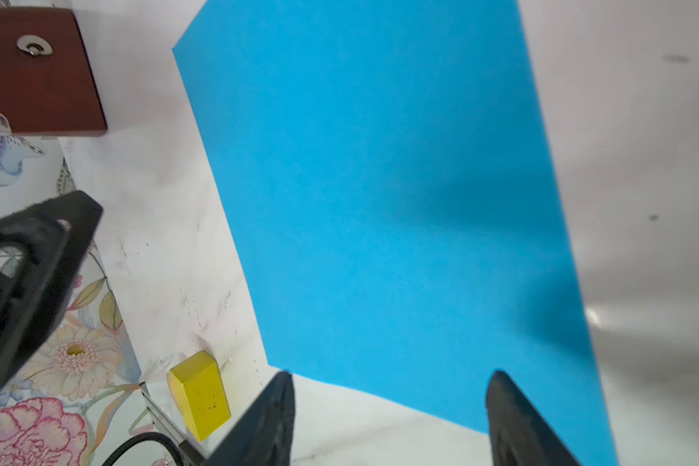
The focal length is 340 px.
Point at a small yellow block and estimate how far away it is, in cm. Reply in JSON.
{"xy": [199, 394], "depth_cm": 29.6}
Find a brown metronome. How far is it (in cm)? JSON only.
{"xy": [4, 70], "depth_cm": 28.4}
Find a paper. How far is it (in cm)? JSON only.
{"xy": [386, 144], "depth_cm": 12.2}
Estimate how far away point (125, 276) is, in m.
0.46
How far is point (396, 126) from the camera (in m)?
0.12
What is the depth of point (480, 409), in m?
0.13
